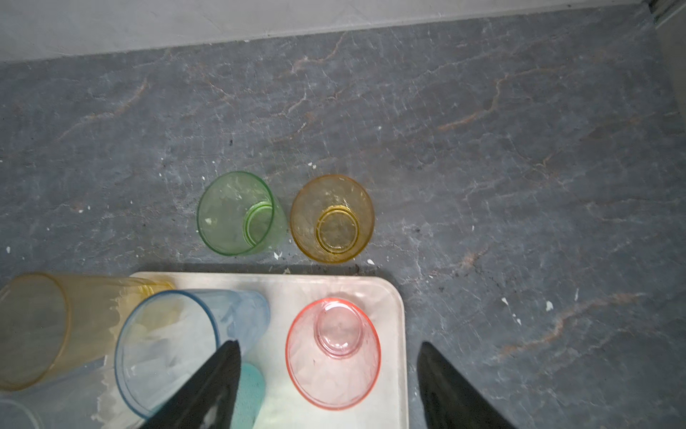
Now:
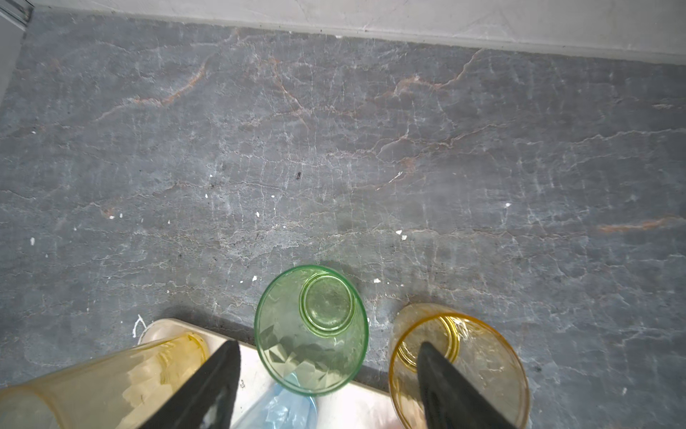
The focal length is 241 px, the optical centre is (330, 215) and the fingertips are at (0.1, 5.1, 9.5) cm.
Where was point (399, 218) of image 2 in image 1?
[309, 154]
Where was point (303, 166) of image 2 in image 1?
[234, 135]
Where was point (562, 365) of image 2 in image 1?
[432, 223]
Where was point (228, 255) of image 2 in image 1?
[183, 214]
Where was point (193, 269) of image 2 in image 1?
[156, 232]
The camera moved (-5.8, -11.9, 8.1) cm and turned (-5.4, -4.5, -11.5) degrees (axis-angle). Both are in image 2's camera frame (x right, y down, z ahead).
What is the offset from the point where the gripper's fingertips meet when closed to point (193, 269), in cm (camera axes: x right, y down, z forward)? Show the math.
Match in image 1: (156, 232)
Lens distortion: small
With the camera's turn undone = (156, 232) rotated by (5.4, 4.5, 11.5) degrees = (185, 178)
Parallax in y = 178 - 269 = -91 px
Pixels from centre = 178 - 215 = -37 px
Depth = (focal length × move down - pixels from centre × move ahead) / parallax = (241 × (-11.9) - (-37) × 8.1) / (-91) = (-2867.9 - (-299.7)) / (-91) = -2568.2 / (-91) = 28.2 cm
Right of the camera ≈ -16.1 cm
Down from the camera ≈ 5.9 cm
From the fingertips = (right, down, depth) - fingertips = (-16.1, 5.9, 28.2) - (0.1, 5.1, 9.5) = (-16.2, 0.8, 18.7) cm
Between the fingers? no
